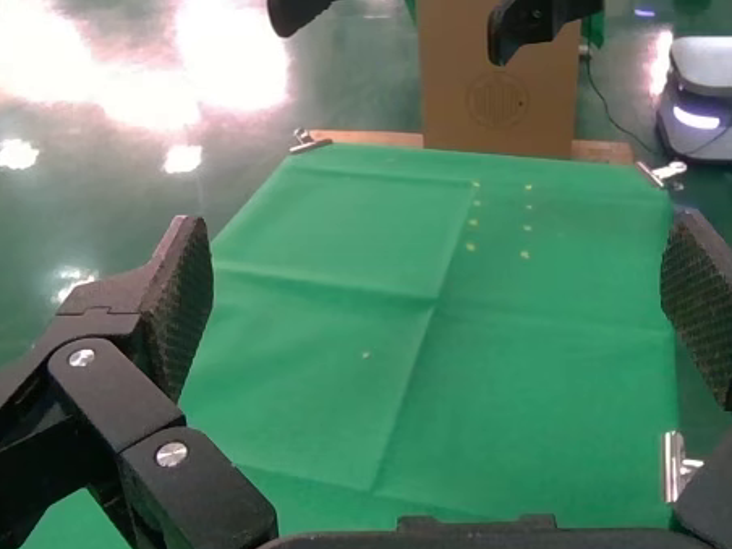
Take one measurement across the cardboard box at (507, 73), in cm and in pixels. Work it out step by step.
True size ≈ 39.5 cm
Edge pixels: (421, 67), (578, 79)
Size in pixels = sqrt((578 - 421)^2 + (79 - 67)^2) = 157 px
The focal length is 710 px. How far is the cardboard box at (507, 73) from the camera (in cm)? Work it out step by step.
Distance from the camera = focal length * true size / size in pixels = 710 * 39.5 / 157 = 178.6 cm
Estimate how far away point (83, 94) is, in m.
3.218
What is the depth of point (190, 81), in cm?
331.7
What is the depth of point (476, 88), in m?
1.818
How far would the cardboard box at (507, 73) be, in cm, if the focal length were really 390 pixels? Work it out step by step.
Distance from the camera = focal length * true size / size in pixels = 390 * 39.5 / 157 = 98.1 cm
